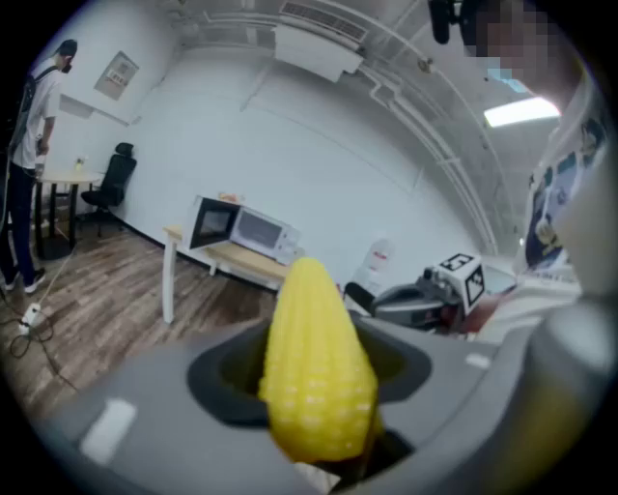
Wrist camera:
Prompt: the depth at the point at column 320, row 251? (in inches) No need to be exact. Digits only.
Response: 74

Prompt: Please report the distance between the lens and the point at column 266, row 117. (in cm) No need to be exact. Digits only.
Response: 133

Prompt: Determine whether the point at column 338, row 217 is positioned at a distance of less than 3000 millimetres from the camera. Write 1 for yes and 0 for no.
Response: 1

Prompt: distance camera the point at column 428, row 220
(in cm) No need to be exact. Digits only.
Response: 223

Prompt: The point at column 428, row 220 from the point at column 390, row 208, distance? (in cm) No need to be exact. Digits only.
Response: 100

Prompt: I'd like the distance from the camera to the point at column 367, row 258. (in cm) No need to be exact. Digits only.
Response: 203

